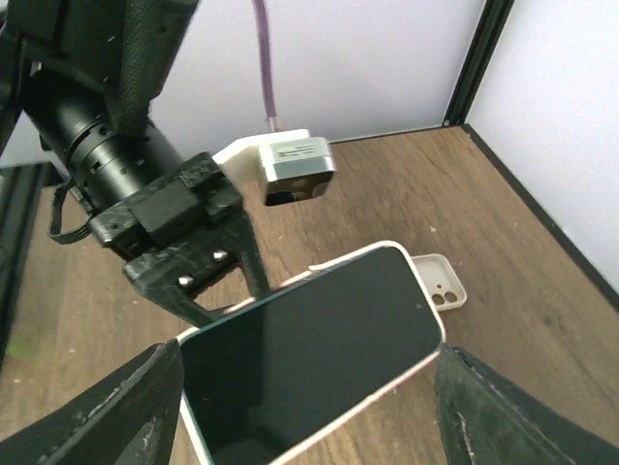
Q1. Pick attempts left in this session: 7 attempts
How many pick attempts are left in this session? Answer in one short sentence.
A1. There are 7 attempts left.

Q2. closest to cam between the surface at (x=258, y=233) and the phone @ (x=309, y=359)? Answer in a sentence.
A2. Looking at the surface at (x=258, y=233) and the phone @ (x=309, y=359), the camera sits closer to the phone @ (x=309, y=359).

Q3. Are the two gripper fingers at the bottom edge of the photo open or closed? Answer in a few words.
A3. Open, spread apart.

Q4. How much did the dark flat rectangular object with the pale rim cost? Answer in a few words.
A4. Can't tell from the photo.

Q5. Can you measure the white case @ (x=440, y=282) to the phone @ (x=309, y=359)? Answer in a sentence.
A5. The distance of the white case @ (x=440, y=282) from the phone @ (x=309, y=359) is about 33.3 centimetres.

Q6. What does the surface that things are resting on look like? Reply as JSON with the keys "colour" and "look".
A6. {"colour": "brown", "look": "wood grain"}

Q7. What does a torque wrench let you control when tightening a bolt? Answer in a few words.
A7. How much torque is applied.

